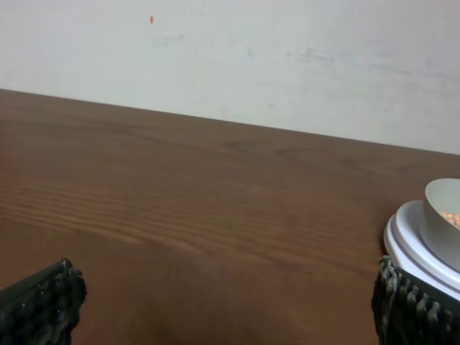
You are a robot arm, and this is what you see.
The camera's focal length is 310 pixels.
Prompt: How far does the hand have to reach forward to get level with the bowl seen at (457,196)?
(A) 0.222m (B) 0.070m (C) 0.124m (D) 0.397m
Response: A

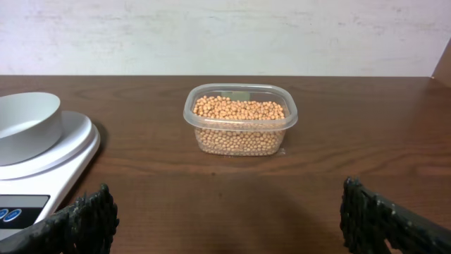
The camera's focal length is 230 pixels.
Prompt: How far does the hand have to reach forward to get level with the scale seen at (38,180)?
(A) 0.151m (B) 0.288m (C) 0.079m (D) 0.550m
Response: A

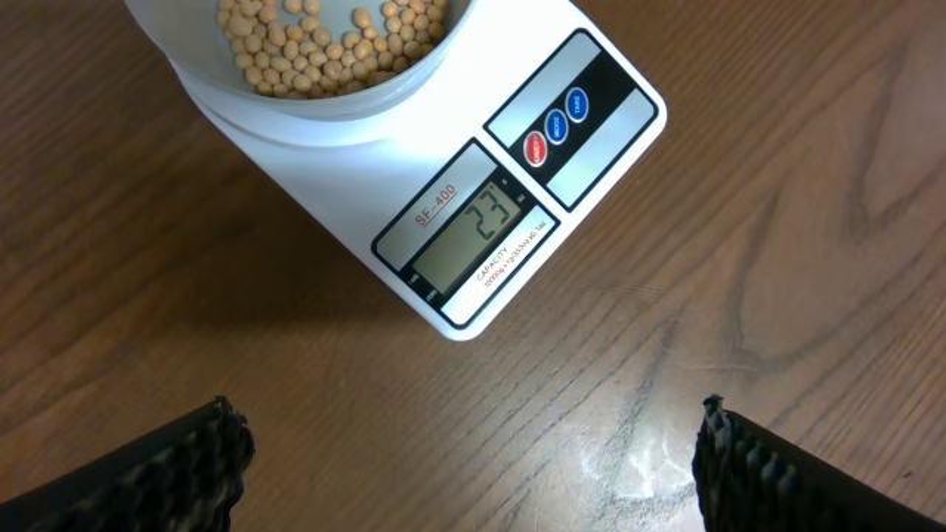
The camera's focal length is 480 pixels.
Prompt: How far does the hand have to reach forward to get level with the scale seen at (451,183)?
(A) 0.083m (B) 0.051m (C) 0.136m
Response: C

